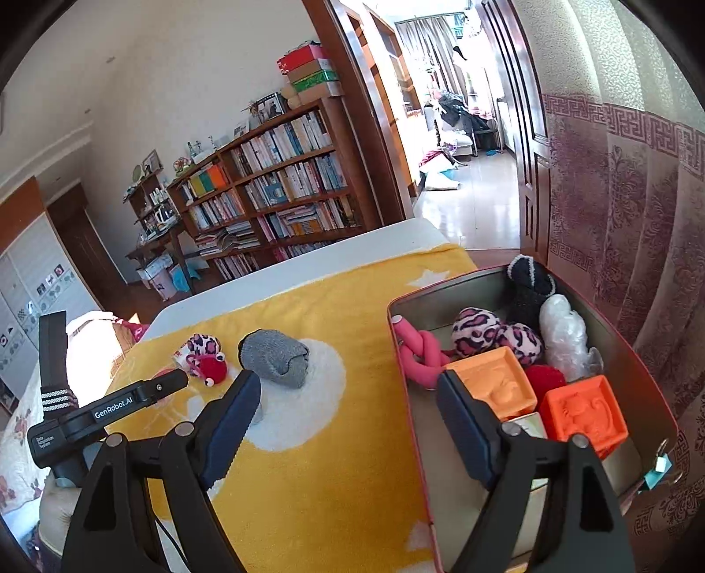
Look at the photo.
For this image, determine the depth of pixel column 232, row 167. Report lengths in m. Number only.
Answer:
1.518
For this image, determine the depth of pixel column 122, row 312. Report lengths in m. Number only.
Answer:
3.166
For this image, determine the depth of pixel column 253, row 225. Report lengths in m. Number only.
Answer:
1.729
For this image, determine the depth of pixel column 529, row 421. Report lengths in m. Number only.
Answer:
0.130
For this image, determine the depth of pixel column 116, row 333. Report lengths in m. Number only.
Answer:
1.039
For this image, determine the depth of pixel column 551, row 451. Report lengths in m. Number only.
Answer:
0.057
